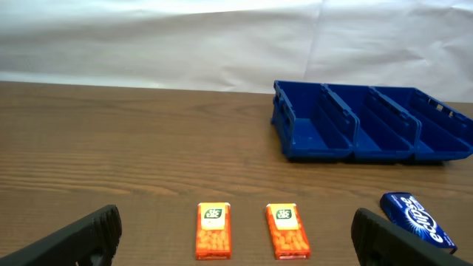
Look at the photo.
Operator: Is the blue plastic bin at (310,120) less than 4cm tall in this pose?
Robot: nope
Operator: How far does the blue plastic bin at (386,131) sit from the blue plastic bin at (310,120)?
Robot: ~13.5cm
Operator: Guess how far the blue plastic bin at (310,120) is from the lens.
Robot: ~49.0cm
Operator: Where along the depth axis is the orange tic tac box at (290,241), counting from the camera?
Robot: ~25.4cm
